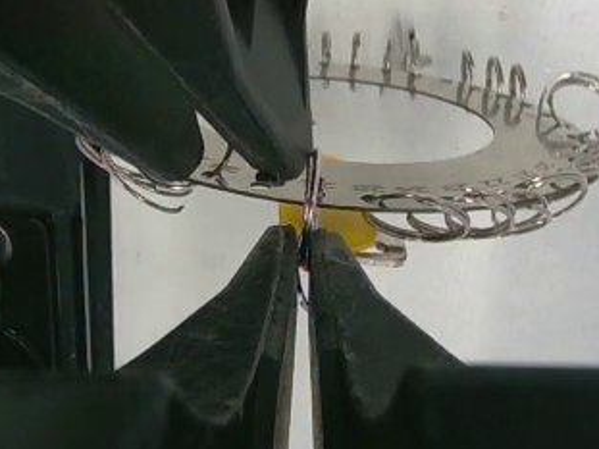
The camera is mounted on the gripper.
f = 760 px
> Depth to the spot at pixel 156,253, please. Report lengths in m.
0.427 m
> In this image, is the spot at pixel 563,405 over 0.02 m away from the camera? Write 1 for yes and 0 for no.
1
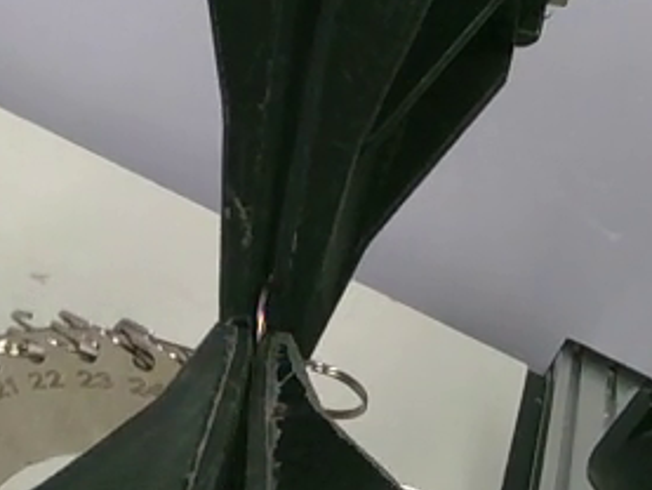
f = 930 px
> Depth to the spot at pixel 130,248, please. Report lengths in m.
0.651 m
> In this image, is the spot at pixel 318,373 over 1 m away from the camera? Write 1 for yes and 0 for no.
0
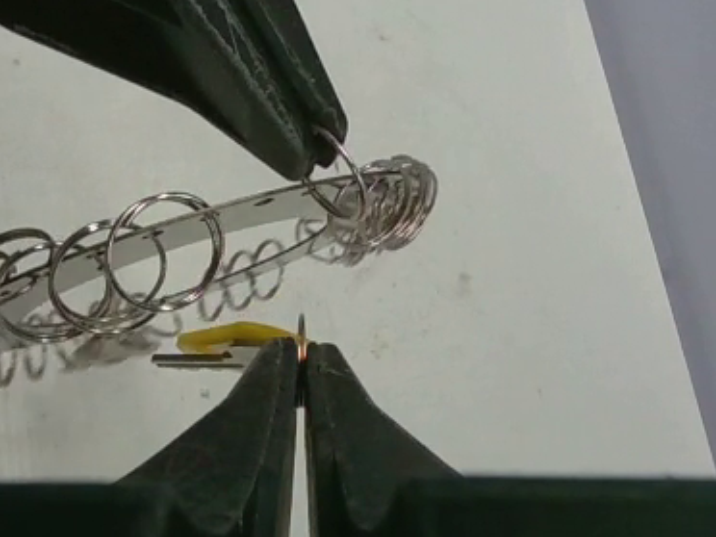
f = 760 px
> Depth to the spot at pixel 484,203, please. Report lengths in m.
0.593 m
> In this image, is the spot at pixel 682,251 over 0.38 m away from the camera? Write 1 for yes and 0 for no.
1
